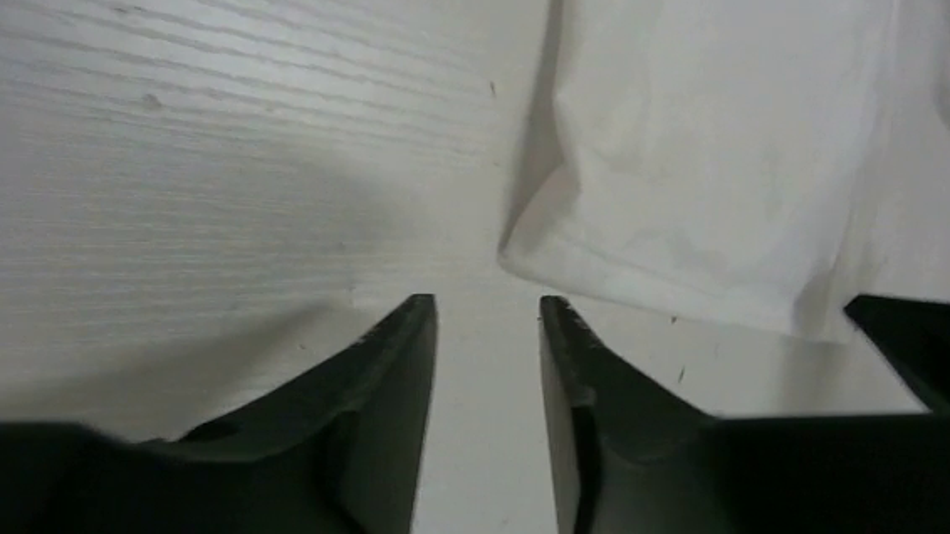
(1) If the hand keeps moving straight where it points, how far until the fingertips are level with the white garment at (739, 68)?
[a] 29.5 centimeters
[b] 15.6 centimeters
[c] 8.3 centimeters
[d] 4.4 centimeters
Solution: b
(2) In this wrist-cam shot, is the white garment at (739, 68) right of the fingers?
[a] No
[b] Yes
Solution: b
